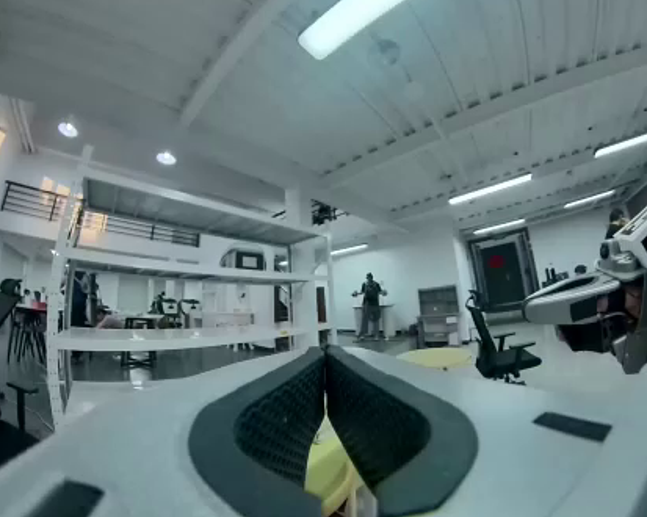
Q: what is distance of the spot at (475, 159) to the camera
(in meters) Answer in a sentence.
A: From the viewpoint of this photo, the spot at (475, 159) is 2.841 meters away.
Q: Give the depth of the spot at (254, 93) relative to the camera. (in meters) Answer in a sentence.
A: Along the camera's viewing axis, the spot at (254, 93) is 1.685 meters out.
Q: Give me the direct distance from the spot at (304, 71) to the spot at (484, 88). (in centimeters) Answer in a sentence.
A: The estimated distance from the spot at (484, 88) to the spot at (304, 71) is 167.2 centimeters.
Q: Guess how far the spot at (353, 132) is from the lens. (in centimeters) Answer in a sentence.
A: Along the camera's viewing axis, the spot at (353, 132) is 230.4 centimeters out.
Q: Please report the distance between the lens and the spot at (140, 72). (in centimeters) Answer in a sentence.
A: The spot at (140, 72) has a depth from the camera of 123.8 centimeters.
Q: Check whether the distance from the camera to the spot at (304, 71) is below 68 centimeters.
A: No.
